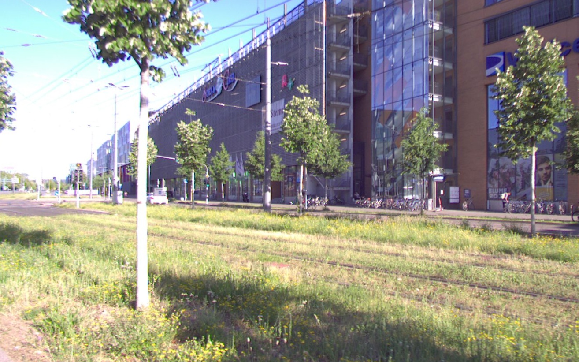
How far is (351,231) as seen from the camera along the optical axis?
15966mm

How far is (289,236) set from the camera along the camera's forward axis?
15017 mm

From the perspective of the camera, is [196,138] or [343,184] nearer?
[196,138]

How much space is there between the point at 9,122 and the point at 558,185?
32.7 metres

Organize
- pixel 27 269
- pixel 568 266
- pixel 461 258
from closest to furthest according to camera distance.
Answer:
pixel 27 269
pixel 568 266
pixel 461 258

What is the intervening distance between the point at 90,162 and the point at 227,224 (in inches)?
2646

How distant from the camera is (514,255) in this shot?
33.9ft

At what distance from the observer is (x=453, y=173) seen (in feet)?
127

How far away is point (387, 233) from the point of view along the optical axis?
14.5 metres

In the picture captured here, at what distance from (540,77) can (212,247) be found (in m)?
11.0

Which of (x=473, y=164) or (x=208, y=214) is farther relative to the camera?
(x=473, y=164)

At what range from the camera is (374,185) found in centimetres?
4310

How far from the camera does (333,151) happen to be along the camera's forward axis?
119 ft

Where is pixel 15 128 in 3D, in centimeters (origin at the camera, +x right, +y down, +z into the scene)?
(-819, -155, 1407)

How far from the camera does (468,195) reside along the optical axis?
37150 mm

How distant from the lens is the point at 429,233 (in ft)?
44.7

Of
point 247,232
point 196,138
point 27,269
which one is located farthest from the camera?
point 196,138

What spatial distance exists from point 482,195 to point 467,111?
24.1 ft

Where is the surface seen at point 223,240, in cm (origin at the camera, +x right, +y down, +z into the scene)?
(-211, 190, 1459)

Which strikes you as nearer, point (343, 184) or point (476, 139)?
point (476, 139)

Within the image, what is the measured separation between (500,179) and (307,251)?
2836 centimetres

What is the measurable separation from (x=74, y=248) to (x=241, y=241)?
16.3 feet

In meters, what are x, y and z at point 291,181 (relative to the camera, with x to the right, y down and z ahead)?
(0.38, 0.05, 55.36)
